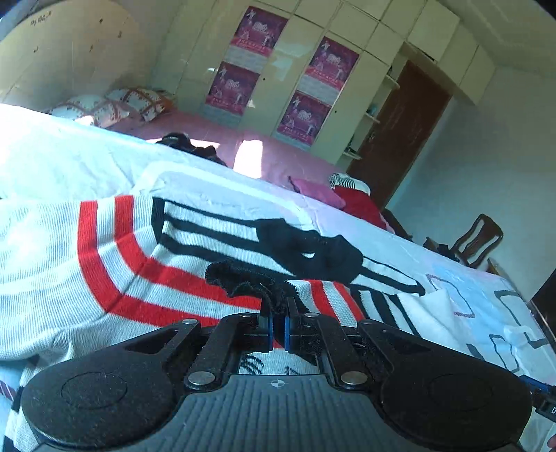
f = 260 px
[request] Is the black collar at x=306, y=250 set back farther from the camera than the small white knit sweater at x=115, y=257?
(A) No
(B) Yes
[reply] (B) Yes
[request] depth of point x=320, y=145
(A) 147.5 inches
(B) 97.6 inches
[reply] (B) 97.6 inches
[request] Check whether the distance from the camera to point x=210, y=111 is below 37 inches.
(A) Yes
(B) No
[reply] (B) No
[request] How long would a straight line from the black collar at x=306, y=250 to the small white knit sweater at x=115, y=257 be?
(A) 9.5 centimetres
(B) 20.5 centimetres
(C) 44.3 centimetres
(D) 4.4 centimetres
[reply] (B) 20.5 centimetres
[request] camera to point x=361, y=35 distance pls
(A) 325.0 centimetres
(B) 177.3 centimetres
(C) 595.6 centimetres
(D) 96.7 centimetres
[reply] (B) 177.3 centimetres
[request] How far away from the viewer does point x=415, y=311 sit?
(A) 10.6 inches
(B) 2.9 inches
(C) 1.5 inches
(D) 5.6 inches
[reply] (A) 10.6 inches
